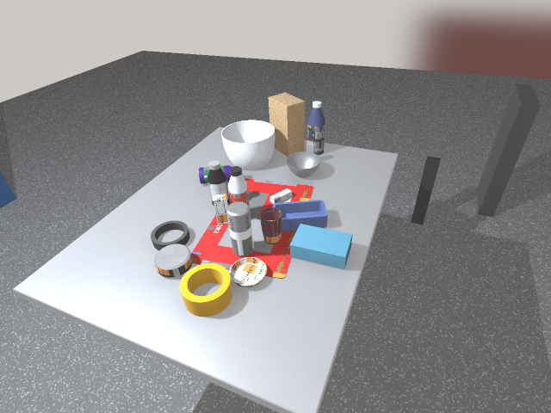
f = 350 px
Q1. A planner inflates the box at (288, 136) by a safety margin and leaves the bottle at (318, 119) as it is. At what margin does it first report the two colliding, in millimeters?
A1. 11

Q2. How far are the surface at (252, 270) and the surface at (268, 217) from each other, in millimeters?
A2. 149

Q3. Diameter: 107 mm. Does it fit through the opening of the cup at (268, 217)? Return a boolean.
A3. false

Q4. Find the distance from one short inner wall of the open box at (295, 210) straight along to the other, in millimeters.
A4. 129

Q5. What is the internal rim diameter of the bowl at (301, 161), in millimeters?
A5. 110

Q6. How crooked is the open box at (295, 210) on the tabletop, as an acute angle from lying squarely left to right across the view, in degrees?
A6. 4

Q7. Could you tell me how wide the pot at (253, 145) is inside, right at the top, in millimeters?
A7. 175

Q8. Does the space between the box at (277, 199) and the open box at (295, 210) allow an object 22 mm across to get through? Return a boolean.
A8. true

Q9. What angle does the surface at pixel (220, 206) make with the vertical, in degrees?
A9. 0

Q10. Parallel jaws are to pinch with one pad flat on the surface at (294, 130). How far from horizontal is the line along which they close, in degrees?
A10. 0

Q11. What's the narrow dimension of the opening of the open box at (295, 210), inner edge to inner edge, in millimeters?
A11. 60

